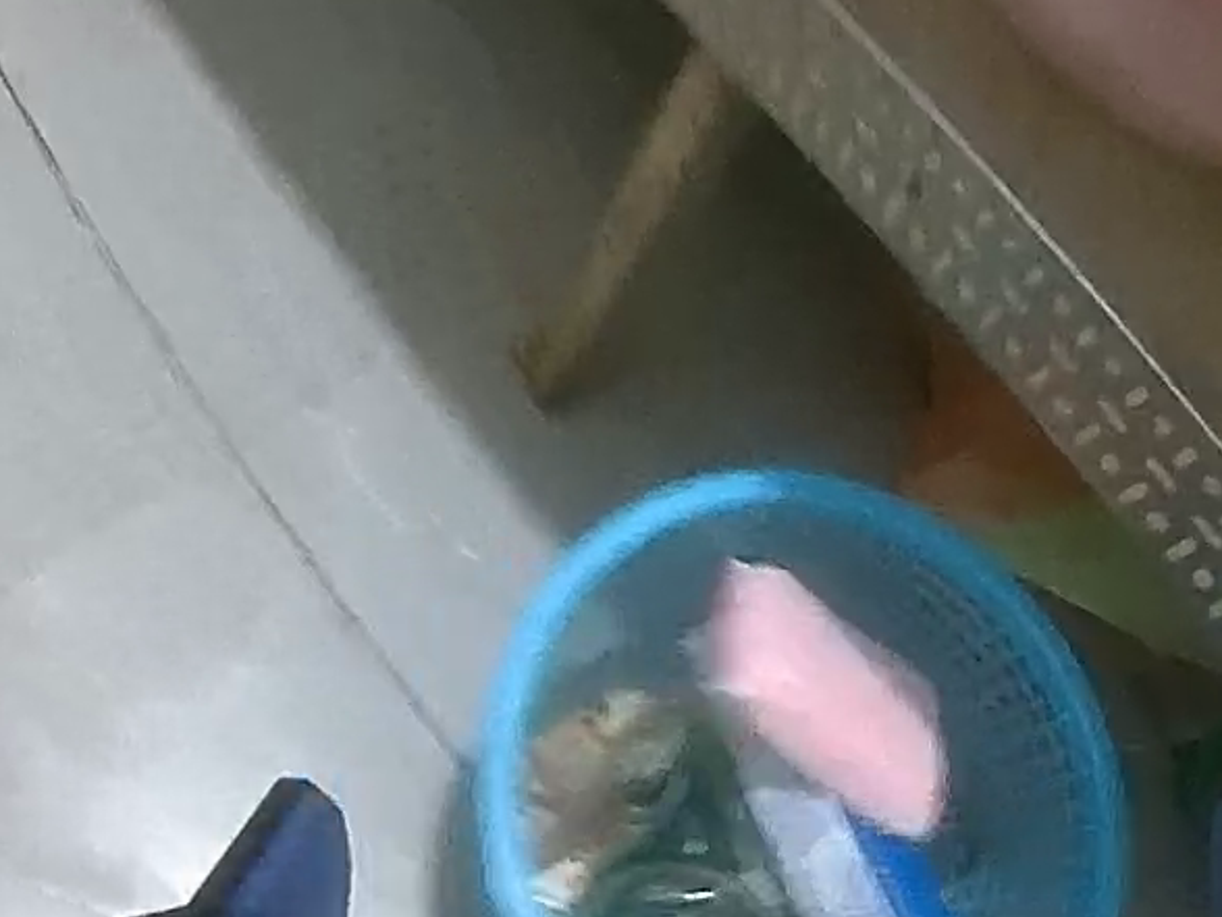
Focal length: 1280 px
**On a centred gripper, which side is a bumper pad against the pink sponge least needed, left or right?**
Left.

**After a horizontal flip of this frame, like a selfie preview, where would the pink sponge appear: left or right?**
Left.

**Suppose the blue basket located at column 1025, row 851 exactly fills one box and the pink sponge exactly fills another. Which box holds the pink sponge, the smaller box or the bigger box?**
The smaller box.

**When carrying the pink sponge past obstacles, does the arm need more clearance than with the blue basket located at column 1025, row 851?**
No.

